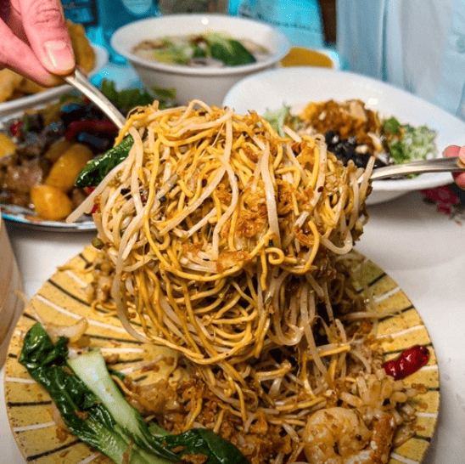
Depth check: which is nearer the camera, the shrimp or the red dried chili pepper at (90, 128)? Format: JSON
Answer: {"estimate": "shrimp"}
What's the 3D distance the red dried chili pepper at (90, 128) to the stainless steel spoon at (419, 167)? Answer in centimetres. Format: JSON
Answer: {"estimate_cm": 31.5}
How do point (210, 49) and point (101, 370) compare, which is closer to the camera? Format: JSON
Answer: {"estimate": "point (101, 370)"}
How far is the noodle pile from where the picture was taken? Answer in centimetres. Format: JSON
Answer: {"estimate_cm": 46.3}
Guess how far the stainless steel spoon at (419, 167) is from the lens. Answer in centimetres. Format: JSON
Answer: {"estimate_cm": 50.1}
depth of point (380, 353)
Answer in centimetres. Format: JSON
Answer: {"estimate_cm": 54.2}
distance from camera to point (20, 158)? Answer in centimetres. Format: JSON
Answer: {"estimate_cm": 68.7}
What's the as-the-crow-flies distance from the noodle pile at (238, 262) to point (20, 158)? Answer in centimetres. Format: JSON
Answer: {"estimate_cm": 30.0}
